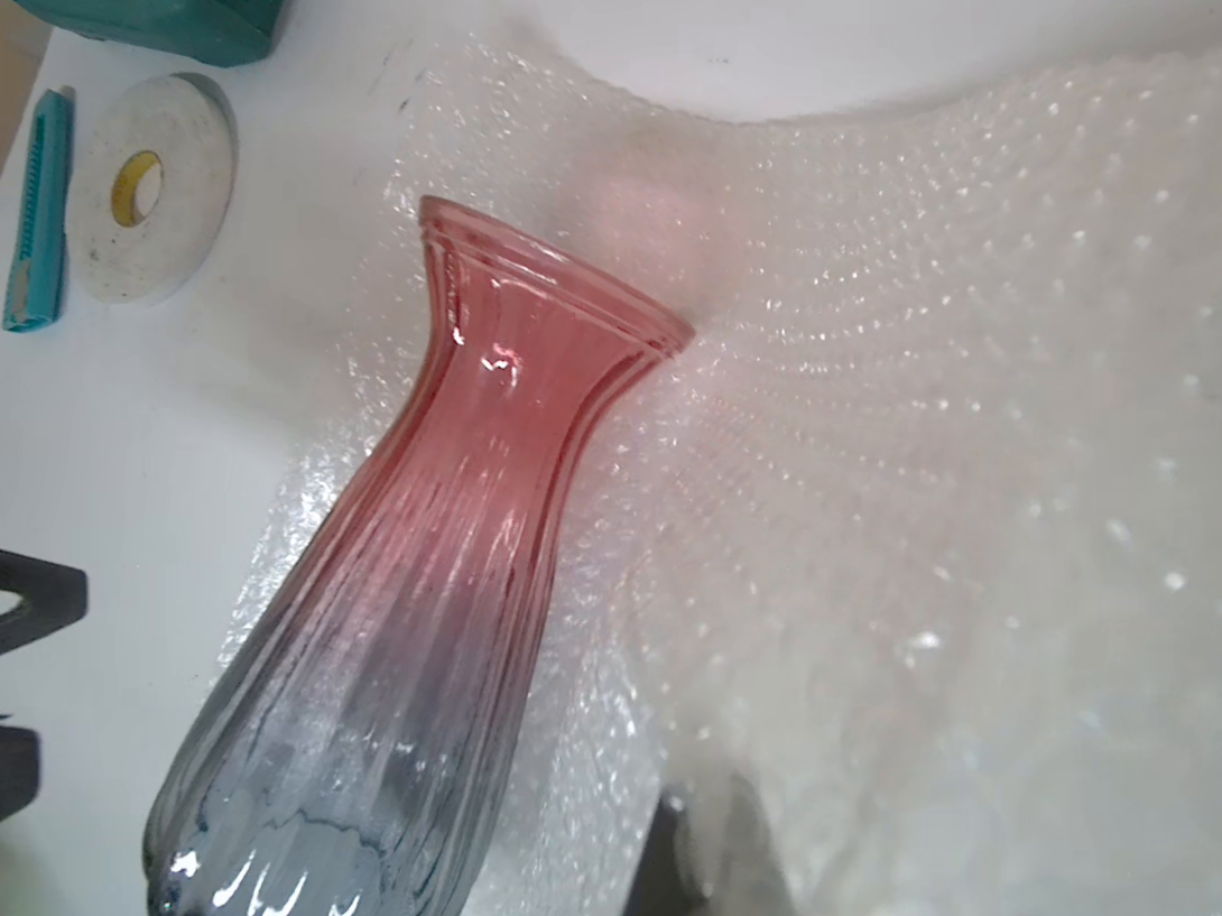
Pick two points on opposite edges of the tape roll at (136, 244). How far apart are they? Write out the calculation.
Physical size ≈ 12.3 cm
Edges: (101, 299), (197, 87)
Size in the image = sqrt((197 - 101)^2 + (299 - 87)^2) = 233 px
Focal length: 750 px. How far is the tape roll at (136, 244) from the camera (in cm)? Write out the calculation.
Distance from the camera = focal length * physical size / size in the image = 750 * 12.3 / 233 = 39.6 cm
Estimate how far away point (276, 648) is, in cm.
23.2
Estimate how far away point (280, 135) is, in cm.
39.6
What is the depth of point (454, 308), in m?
0.235
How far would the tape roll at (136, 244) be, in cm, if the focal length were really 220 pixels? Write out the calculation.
Distance from the camera = focal length * physical size / size in the image = 220 * 12.3 / 233 = 11.6 cm
